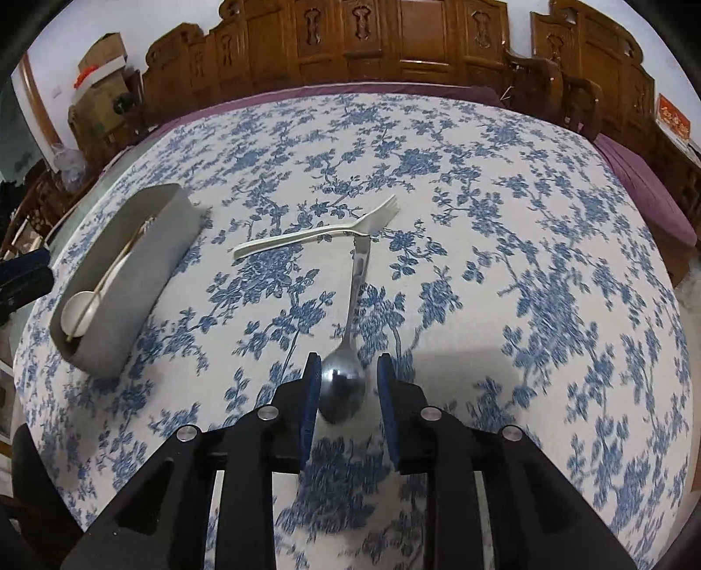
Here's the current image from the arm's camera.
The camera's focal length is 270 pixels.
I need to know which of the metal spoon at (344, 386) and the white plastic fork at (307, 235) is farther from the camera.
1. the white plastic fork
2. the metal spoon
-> 1.
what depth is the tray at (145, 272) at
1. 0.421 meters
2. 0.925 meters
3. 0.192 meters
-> 3.
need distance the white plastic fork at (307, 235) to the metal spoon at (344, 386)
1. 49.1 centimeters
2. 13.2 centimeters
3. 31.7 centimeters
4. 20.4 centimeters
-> 2.
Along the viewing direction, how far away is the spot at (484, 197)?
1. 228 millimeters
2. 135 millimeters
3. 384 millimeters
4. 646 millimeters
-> 1.
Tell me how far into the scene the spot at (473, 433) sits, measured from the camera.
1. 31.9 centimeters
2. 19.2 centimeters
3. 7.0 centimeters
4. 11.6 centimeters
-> 3.
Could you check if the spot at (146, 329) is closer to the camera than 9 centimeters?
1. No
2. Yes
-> 1.
